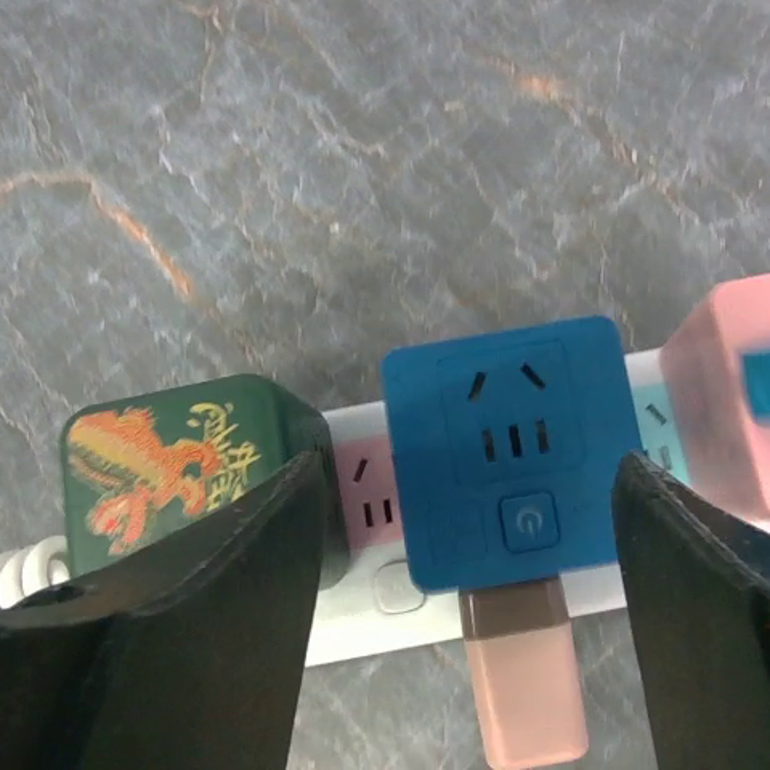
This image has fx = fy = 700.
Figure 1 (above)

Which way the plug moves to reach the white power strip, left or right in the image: left.
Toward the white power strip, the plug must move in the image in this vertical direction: down.
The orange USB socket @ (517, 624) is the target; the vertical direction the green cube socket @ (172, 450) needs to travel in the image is down.
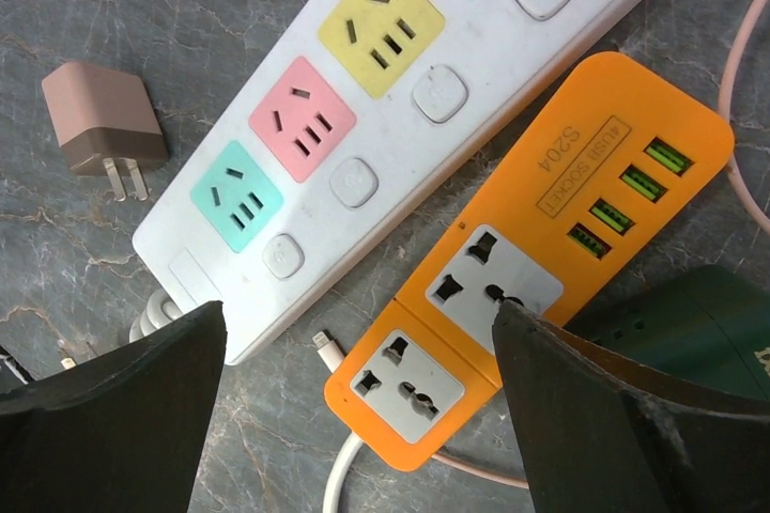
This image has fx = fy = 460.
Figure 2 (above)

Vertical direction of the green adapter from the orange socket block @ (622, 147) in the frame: down
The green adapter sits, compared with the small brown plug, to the right in the photo.
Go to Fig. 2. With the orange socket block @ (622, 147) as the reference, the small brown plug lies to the left in the picture.
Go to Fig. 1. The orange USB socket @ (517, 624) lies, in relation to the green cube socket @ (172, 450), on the right side of it in the image.
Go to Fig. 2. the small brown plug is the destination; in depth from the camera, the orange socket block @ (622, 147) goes farther
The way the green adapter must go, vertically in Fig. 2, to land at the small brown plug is up.
